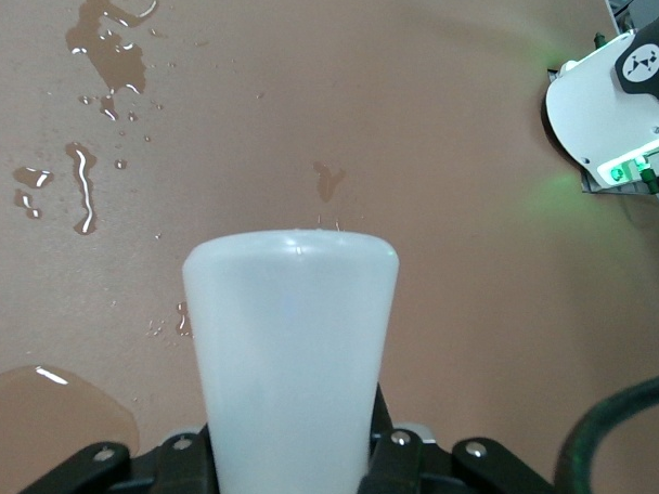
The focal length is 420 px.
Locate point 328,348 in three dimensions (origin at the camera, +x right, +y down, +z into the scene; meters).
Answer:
(0.000, 0.026, 0.106)

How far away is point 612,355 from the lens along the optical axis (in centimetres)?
46.8

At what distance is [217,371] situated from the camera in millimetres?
112

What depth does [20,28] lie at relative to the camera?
1.069ft

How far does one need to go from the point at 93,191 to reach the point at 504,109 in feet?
1.518

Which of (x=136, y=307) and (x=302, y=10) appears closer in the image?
(x=136, y=307)

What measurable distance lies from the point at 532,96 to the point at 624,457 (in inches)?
17.22

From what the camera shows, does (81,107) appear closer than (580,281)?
Yes

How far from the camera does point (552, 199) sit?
1.656ft

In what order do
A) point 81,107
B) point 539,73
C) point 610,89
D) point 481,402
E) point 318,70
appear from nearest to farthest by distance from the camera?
1. point 81,107
2. point 481,402
3. point 318,70
4. point 610,89
5. point 539,73

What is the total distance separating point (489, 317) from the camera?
1.370 ft

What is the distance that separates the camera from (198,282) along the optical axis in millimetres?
116

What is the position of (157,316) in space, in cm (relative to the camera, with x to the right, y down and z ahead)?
(-12.4, 5.1, 30.4)

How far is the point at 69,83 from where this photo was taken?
32.8 cm

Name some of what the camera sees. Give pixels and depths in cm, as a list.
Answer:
- sauce (291, 361): 10.5 cm

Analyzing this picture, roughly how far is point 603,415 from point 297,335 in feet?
1.517

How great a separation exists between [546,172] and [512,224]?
4.12 inches

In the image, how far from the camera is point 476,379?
39.2 centimetres
